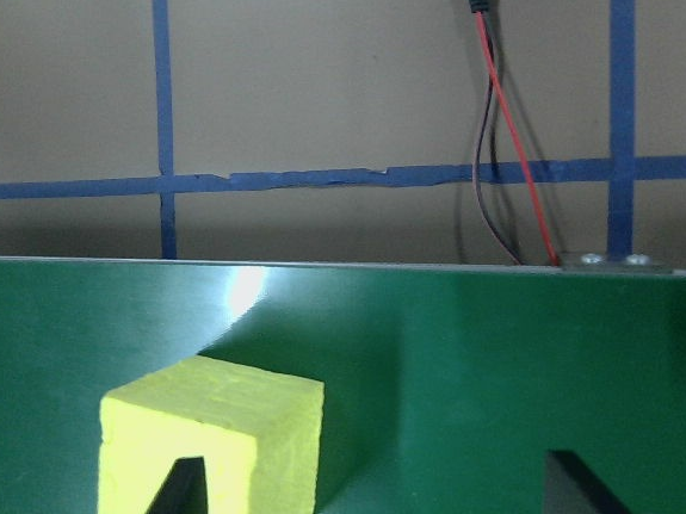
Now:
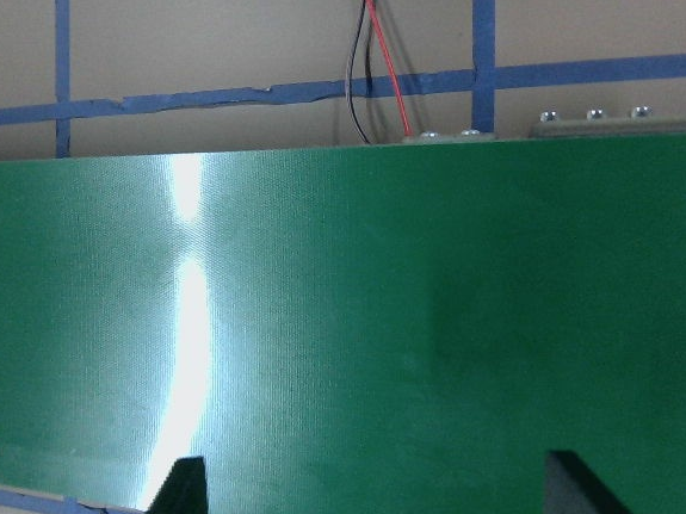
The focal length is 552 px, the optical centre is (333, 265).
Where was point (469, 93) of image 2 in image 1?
[605, 183]
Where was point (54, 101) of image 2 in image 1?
[157, 175]
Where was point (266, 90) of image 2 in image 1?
[382, 172]
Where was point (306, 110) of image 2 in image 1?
[425, 194]
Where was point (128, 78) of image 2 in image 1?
[235, 154]
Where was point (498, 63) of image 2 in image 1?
[638, 153]
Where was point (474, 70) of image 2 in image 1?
[611, 160]
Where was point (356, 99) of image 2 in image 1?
[481, 187]
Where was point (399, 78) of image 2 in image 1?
[529, 166]
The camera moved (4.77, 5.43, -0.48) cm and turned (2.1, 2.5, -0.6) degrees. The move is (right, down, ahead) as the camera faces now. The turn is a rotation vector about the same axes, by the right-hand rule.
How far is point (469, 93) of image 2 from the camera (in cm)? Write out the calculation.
Match in image 1: (605, 183)
Lens distortion: small
Corrected for the turn = (605, 183) rotated by (-2.1, -2.5, 0.6) degrees = (575, 208)
Shift in y = 208 - 93 = 115 px
Pixels from centre = 208 - 265 = -57 px
Depth = (focal length × move down - pixels from centre × move ahead) / shift = (552 × 5.43 - (-57) × (-0.48)) / 115 = (2997.36 - 27.36) / 115 = 2970 / 115 = 25.8 cm
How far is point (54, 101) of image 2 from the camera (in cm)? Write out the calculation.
Match in image 1: (157, 175)
Lens distortion: small
Corrected for the turn = (157, 175) rotated by (-2.1, -2.5, 0.6) degrees = (132, 192)
Shift in y = 192 - 101 = 91 px
Pixels from centre = 192 - 265 = -73 px
Depth = (focal length × move down - pixels from centre × move ahead) / shift = (552 × 5.43 - (-73) × (-0.48)) / 91 = (2997.36 - 35.04) / 91 = 2962.32 / 91 = 32.6 cm
